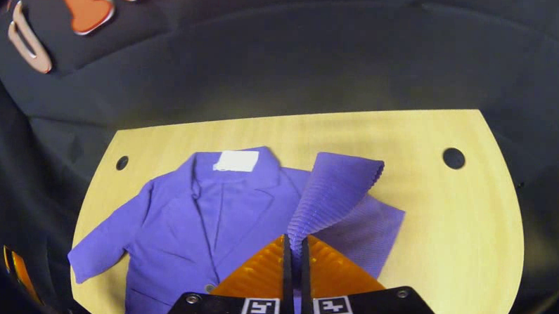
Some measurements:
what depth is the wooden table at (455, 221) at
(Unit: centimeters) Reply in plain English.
Along the camera's viewing axis, the wooden table at (455, 221) is 28 cm out.

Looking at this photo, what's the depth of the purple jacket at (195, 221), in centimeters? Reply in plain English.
From where the picture was taken, the purple jacket at (195, 221) is about 37 cm away.

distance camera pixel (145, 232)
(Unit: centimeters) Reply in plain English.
The range from the camera to pixel (145, 232) is 39 cm.

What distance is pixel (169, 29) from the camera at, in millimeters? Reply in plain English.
The camera is separated from pixel (169, 29) by 254 mm.

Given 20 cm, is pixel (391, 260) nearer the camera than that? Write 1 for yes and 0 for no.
0

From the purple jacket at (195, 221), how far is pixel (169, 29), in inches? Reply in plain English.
A straight line from the purple jacket at (195, 221) to pixel (169, 29) would be 14 in long.

